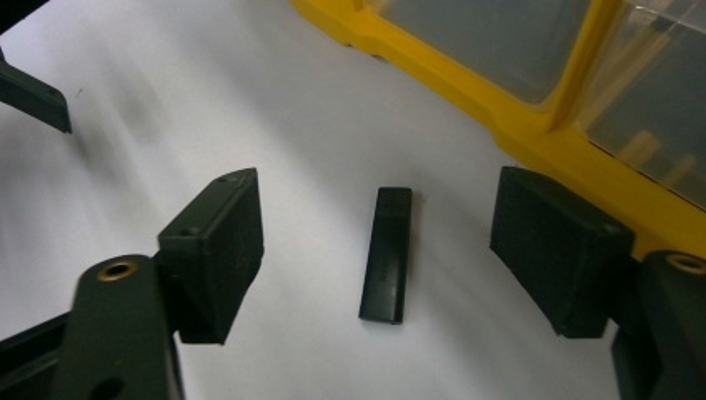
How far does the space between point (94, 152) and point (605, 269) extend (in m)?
0.290

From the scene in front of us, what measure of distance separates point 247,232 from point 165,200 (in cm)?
14.7

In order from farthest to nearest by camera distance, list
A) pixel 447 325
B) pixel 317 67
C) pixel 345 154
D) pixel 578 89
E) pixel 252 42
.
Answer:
pixel 252 42
pixel 317 67
pixel 345 154
pixel 447 325
pixel 578 89

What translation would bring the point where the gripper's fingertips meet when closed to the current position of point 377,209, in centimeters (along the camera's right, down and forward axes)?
(0.3, -0.2, 5.5)

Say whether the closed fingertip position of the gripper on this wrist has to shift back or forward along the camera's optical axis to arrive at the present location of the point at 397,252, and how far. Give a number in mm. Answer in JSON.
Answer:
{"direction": "forward", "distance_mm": 44}

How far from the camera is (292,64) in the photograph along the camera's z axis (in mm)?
232

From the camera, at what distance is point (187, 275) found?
0.071 metres

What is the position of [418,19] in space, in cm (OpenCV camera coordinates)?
(3.1, -8.5, 16.9)

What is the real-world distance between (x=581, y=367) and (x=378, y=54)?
0.562 ft

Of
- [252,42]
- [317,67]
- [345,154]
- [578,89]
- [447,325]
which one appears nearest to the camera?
[578,89]

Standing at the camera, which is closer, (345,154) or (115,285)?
(115,285)

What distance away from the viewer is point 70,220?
0.225 meters

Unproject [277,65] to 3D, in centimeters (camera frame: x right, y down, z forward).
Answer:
(-4.9, -8.7, 23.5)

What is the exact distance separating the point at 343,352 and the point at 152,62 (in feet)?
0.829

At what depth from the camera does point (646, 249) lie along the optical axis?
0.126 metres

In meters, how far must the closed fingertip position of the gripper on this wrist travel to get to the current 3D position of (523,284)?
0.043

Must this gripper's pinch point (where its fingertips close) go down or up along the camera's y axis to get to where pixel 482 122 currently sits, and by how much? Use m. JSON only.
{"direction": "up", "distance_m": 0.042}

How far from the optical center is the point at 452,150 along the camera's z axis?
0.178 m

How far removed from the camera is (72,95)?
0.277m

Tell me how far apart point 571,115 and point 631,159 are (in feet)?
0.085

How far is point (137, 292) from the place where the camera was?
0.207 feet

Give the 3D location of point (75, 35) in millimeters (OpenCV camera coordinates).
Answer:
(-239, -142, 311)

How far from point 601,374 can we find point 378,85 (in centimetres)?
16.7

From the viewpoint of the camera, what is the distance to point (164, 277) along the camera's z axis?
7.1cm

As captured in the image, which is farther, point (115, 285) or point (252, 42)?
point (252, 42)

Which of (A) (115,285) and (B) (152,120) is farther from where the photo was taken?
(B) (152,120)

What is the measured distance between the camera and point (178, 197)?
21.1 cm
